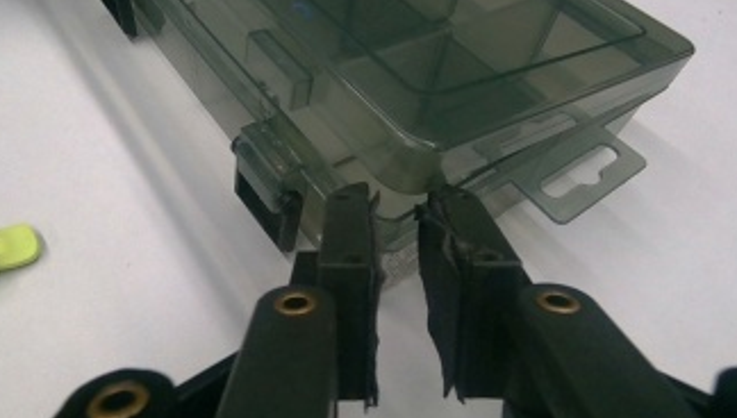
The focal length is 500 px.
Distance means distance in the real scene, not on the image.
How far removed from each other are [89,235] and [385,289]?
0.283 feet

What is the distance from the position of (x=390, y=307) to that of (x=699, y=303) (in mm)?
101

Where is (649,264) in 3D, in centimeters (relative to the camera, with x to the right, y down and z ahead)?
(9.3, 1.8, 16.6)

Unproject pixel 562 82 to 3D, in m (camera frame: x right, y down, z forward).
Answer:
(0.050, -0.033, 0.128)

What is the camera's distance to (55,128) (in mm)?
161

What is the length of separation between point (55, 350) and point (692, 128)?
24.6cm

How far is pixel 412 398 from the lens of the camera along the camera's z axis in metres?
0.127

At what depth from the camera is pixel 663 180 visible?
0.191 meters

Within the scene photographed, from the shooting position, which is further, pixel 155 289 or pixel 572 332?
pixel 155 289

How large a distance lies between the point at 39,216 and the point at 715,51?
30.9 centimetres

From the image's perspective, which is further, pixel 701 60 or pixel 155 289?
pixel 701 60

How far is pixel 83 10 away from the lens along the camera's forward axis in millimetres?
201

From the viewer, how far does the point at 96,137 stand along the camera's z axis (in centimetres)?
16.2

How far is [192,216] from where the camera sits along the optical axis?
0.149m

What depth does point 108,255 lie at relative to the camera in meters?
0.137

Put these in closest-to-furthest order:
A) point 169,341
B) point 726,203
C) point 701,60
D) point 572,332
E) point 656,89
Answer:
1. point 572,332
2. point 169,341
3. point 656,89
4. point 726,203
5. point 701,60

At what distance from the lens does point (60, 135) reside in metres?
0.160

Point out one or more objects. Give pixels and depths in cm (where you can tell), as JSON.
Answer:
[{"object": "box", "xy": [444, 23]}, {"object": "latch", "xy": [269, 201], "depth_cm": 11.2}]
